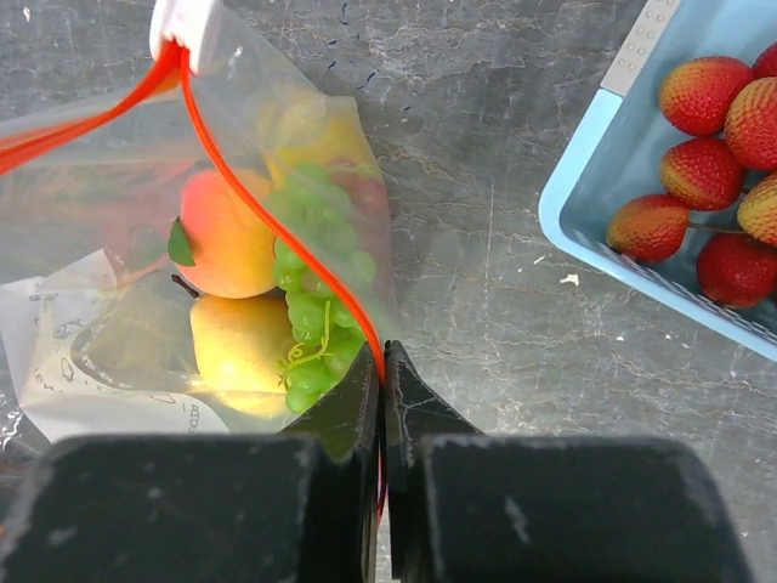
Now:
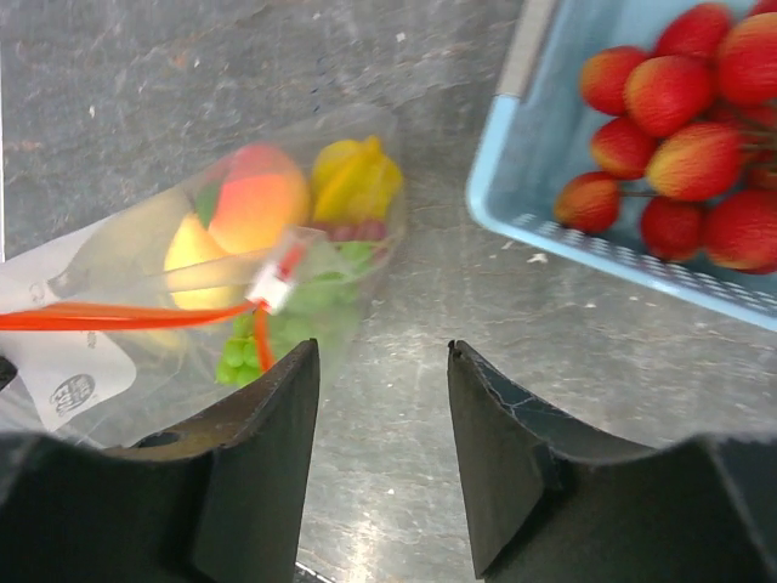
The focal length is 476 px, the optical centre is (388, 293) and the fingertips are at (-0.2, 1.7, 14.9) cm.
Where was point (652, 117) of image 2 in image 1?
[758, 145]
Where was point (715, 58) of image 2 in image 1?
out of view
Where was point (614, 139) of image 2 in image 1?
[698, 162]
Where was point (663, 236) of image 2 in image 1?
[731, 278]
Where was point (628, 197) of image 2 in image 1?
[686, 228]
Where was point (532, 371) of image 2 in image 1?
[543, 400]
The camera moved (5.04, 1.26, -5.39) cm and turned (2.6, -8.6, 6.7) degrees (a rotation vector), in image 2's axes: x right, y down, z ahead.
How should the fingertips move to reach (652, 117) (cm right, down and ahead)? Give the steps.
Same point in image 1: (758, 145)
Lens distortion: small
Without the rotation = (758, 145) rotated by (-2.6, 8.6, -6.7) degrees = (858, 98)
Parallax in x = 858 - 652 = 206 px
Pixels from centre = 858 - 388 = 470 px
Depth = (focal length * move right - pixels from centre * move ahead) / parallax = (476 * 5.04 - 470 * (-5.39)) / 206 = (2399.04 - (-2533.3)) / 206 = 4932.34 / 206 = 23.9 cm
Right of the camera ≈ 13.5 cm
Down from the camera ≈ -8.9 cm
From the fingertips = (right, down, depth) - fingertips = (13.5, -8.9, 23.9) - (-0.2, 1.7, 14.9) = (13.7, -10.6, 9.0) cm
Would closing now pinch that exact spot? no
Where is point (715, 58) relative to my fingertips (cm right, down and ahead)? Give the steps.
Same point in image 1: out of view, so can't triangulate
Depth by eye ≈ 22.9 cm
Right of the camera ≈ 16.0 cm
Down from the camera ≈ -11.4 cm
From the fingertips = (right, down, depth) - fingertips = (16.0, -11.4, 22.9) - (-0.2, 1.7, 14.9) = (16.2, -13.1, 8.0) cm
Would closing now pinch that exact spot? no
